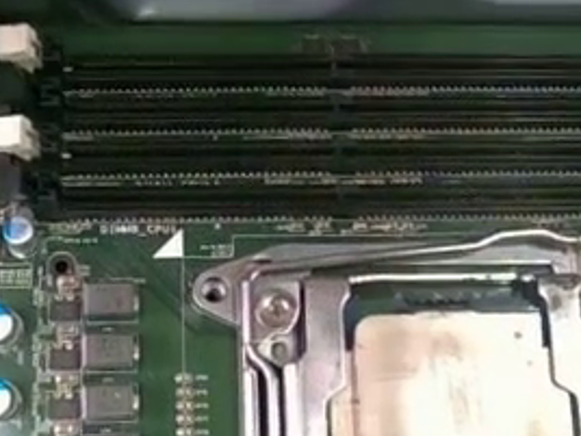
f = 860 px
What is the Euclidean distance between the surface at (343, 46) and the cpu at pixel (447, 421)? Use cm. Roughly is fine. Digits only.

9

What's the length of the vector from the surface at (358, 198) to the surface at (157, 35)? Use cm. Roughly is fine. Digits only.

6

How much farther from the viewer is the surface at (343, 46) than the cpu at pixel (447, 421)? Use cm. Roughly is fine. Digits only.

3

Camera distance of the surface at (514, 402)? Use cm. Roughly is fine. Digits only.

18

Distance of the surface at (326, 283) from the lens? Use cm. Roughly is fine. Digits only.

18

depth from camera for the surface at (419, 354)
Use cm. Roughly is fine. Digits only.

18

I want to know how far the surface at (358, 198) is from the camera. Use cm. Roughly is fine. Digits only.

19

